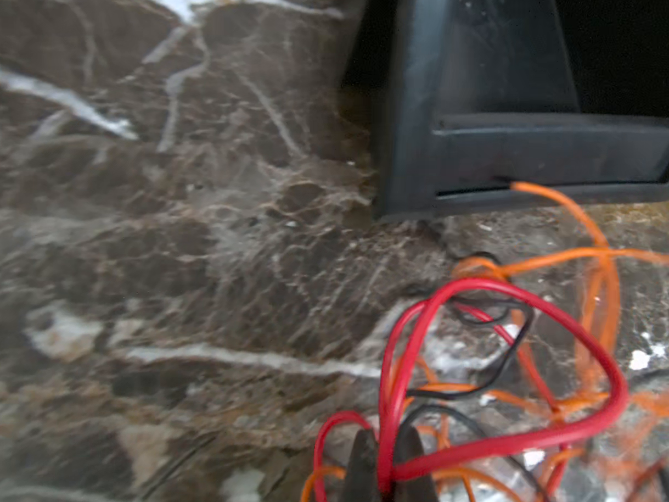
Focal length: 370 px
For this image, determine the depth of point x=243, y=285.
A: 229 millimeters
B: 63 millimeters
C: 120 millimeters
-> C
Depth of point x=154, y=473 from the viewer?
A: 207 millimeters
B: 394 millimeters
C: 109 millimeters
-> C
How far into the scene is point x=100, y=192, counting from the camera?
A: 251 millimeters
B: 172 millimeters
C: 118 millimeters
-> C
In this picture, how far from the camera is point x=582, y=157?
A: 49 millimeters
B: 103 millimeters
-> B
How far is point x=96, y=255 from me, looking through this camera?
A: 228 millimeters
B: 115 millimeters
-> B
